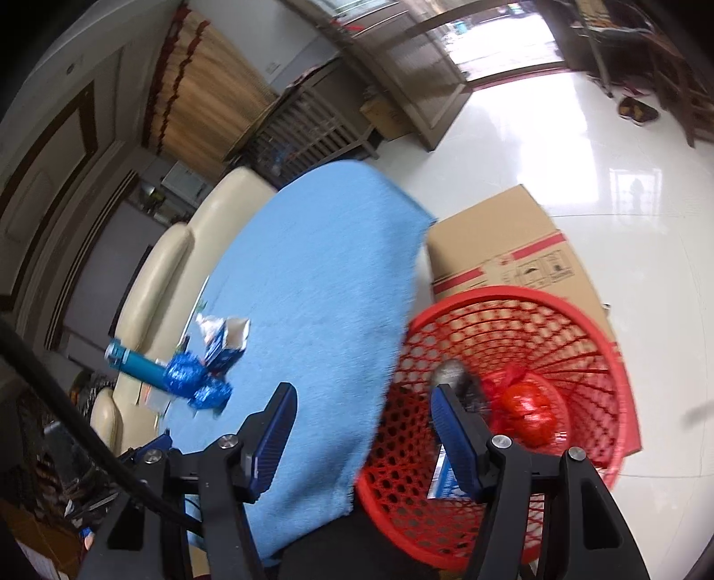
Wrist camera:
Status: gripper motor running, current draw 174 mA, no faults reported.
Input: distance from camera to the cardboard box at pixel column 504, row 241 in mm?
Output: Roughly 359 mm.
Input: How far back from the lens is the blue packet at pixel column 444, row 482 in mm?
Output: Roughly 214 mm.
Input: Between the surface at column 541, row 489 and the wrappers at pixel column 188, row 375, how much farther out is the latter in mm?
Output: Roughly 268 mm.
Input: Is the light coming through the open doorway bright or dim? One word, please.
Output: Bright
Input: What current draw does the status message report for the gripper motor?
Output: 174 mA
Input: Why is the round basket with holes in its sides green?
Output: The basket is actually red, not green.
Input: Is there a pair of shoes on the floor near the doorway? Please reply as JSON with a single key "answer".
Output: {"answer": "yes"}
